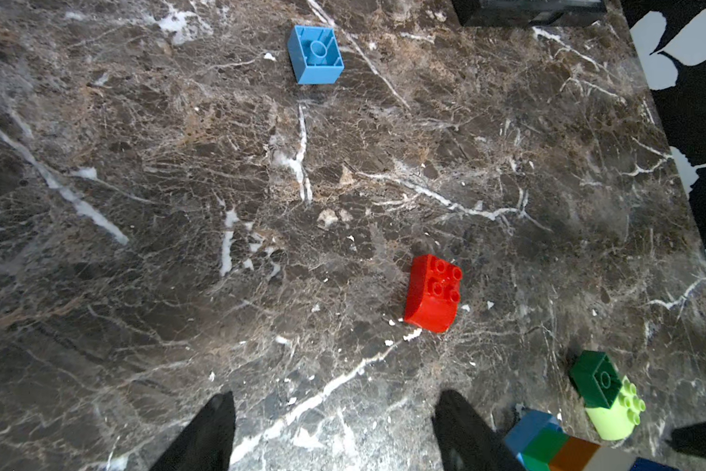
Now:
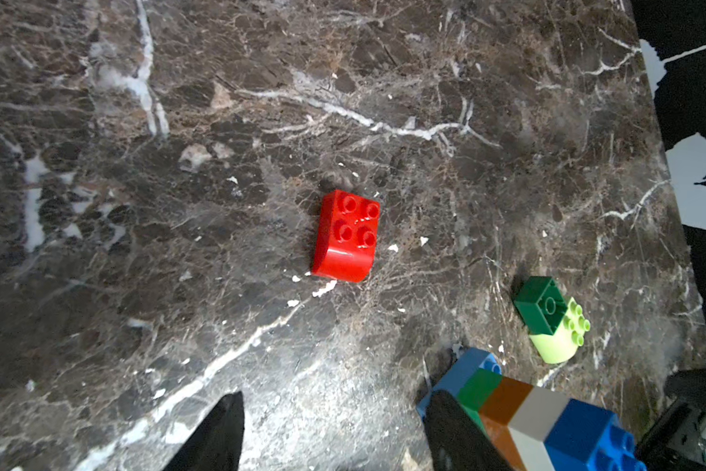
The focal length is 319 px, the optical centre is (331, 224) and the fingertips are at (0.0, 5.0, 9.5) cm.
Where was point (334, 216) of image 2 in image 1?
[428, 274]
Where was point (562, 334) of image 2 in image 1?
[618, 410]
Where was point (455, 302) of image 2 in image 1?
[517, 364]
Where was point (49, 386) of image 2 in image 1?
[223, 379]
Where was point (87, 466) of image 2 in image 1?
[240, 451]
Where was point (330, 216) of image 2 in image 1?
[423, 273]
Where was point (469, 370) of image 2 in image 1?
[533, 429]
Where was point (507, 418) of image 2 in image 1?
[578, 470]
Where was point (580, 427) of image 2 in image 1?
out of view
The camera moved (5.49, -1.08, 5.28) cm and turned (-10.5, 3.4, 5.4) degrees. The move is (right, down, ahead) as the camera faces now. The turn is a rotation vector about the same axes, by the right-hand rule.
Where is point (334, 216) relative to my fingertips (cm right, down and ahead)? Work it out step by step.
In image 1: (428, 274)
Lens distortion: small
With the camera's turn undone = (428, 274) rotated by (10.5, -3.4, -5.4) degrees = (408, 207)
Parallax in x = 408 - 334 = 74 px
Pixels from centre = 408 - 331 = 77 px
Depth = (focal length * move right - pixels from centre * move ahead) / parallax = (319 * 5.49 - 77 * 5.28) / 74 = (1751.31 - 406.56) / 74 = 1344.75 / 74 = 18.2 cm
Right of the camera = (x - centre x) * depth / focal length = (334 - 331) * 18.2 / 319 = 0.2 cm
Down from the camera = (y - centre y) * depth / focal length = (216 - 224) * 18.2 / 319 = -0.5 cm
From the fingertips = (right, down, depth) - fingertips = (0.2, -0.5, 18.2) - (0.0, 5.0, 9.5) = (0.2, -5.5, 8.7) cm
Between the fingers? no
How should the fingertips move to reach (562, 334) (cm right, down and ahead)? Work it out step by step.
In image 1: (618, 410)
Lens distortion: small, but non-square pixels can throw off triangulation
Depth ≈ 26.7 cm
Right of the camera ≈ 19.5 cm
Down from the camera ≈ 8.7 cm
From the fingertips = (right, down, depth) - fingertips = (19.5, 8.7, 26.7) - (0.0, 5.0, 9.5) = (19.5, 3.7, 17.2) cm
Between the fingers? no
